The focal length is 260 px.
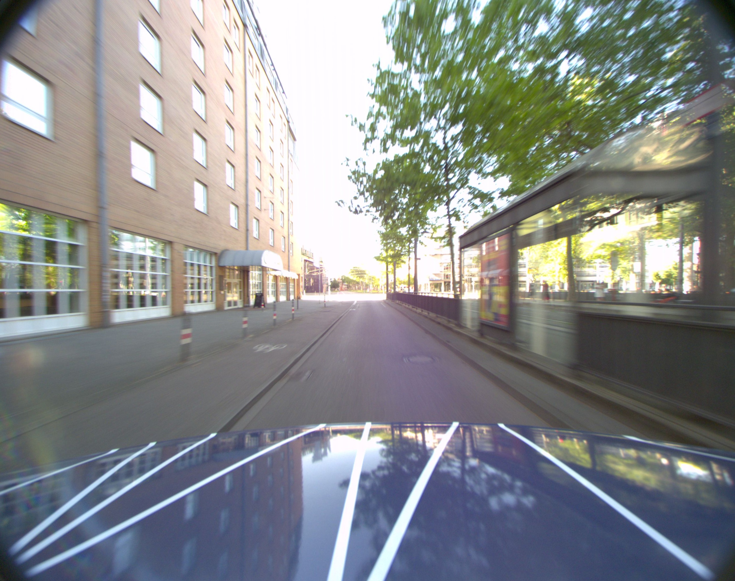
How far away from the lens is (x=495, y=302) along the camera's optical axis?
5057 mm

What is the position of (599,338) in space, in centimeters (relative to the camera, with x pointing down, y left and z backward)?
(50, -253, -283)

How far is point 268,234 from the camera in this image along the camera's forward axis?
25400mm

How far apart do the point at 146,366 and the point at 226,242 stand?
14.3 meters

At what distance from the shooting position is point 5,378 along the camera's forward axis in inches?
181

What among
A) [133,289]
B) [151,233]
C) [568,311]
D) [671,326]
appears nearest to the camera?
[671,326]

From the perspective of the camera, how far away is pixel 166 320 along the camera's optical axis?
1242 centimetres

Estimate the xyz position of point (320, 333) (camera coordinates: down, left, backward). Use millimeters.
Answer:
(1522, 1863, -9823)

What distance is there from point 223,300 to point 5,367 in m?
12.3

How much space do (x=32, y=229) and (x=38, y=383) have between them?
628 cm

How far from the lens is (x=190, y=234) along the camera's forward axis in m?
14.0

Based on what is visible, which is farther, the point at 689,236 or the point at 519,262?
the point at 689,236

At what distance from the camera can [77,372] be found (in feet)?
16.3

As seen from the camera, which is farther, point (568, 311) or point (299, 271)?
point (299, 271)

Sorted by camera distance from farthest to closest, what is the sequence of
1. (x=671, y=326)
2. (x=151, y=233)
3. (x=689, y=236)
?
(x=689, y=236), (x=151, y=233), (x=671, y=326)

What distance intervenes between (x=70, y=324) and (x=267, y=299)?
1683cm

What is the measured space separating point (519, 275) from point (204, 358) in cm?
695

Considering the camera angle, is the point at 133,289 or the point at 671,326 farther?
the point at 133,289

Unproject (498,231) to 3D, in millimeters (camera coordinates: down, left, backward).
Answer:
(-1206, -2541, -5082)

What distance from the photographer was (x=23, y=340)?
7.24m

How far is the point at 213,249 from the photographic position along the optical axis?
52.9ft

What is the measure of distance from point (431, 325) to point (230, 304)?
57.2ft

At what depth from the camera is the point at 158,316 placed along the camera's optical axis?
1214 cm
